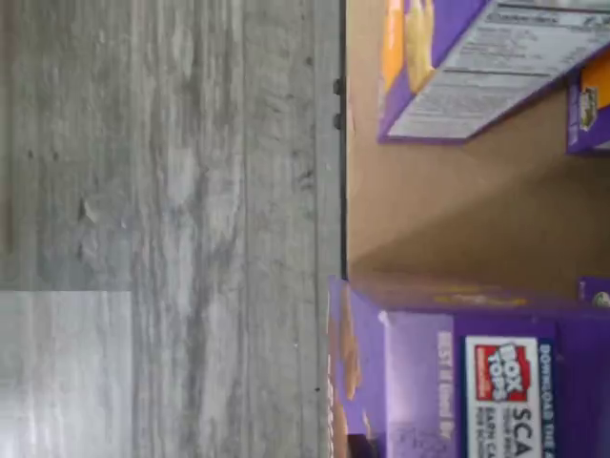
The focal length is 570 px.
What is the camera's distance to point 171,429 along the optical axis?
381 mm

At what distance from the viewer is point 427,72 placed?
19.9 cm

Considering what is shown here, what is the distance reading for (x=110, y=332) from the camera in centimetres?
38.0

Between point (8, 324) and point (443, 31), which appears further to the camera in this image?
point (8, 324)

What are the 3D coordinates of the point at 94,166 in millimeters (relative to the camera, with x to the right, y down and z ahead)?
(-144, -48, 381)

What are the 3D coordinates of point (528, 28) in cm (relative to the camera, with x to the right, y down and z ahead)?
(5.8, -5.6, 15.5)

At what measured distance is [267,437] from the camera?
383 millimetres

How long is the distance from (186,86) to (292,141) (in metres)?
0.079

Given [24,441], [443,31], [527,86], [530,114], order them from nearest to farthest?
[443,31] < [527,86] < [530,114] < [24,441]

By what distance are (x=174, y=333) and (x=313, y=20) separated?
0.229 metres

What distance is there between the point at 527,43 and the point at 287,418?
0.291 m

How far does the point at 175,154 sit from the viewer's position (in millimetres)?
383

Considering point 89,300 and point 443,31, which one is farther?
point 89,300

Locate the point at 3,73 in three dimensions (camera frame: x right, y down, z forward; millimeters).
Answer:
(-204, -109, 380)

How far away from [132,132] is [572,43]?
0.958 feet

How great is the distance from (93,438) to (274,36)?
11.46 inches

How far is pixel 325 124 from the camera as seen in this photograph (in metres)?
0.388

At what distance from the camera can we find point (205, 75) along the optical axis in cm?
38.5

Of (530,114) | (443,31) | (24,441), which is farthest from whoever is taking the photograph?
(24,441)

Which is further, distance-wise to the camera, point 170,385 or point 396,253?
point 170,385

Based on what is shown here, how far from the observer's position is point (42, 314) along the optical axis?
37.9 centimetres

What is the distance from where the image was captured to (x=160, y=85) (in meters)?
0.383

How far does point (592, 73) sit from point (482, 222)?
0.092m
